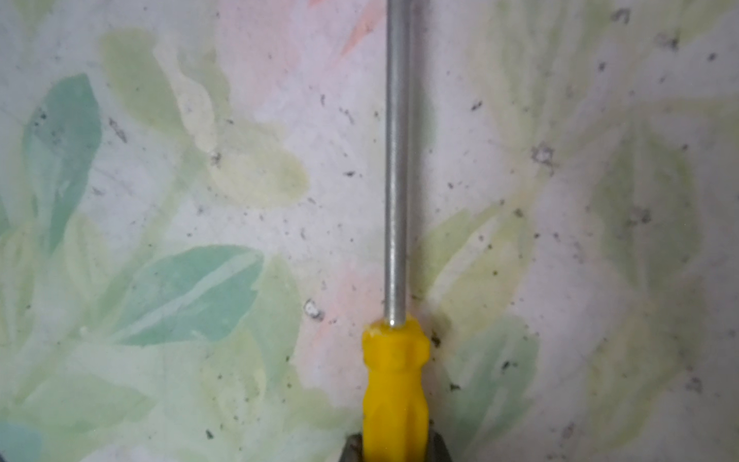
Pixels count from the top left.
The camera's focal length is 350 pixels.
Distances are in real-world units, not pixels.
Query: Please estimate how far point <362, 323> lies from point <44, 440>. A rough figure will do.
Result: 12 centimeters.
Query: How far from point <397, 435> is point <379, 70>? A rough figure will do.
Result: 8 centimeters.
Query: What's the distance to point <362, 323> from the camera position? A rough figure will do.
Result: 9 centimeters.
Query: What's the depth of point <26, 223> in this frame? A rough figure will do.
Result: 11 centimeters.
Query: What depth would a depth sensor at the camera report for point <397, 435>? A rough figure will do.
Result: 8 centimeters.
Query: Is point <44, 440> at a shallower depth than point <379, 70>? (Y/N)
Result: N.
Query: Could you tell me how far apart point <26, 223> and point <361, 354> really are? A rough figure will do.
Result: 11 centimeters.
